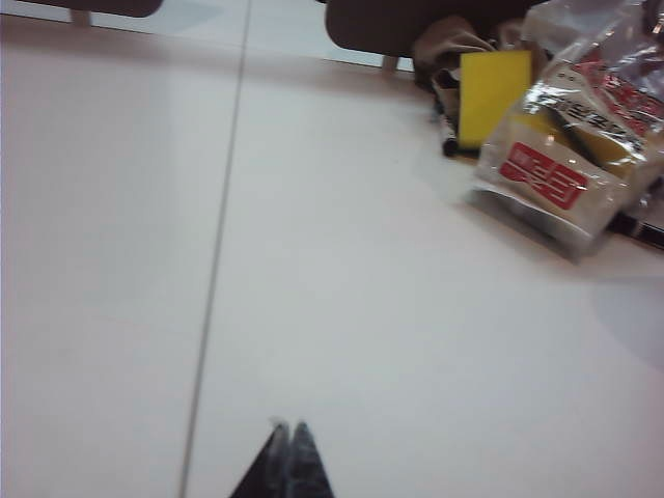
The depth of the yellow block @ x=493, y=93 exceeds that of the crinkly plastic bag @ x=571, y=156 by 122 mm.
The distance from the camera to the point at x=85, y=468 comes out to 189 mm.
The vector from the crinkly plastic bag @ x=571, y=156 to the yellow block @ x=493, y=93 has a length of 151 mm.
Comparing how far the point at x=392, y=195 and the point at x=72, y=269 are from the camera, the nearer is the point at x=72, y=269.
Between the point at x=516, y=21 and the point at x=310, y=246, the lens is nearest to the point at x=310, y=246.
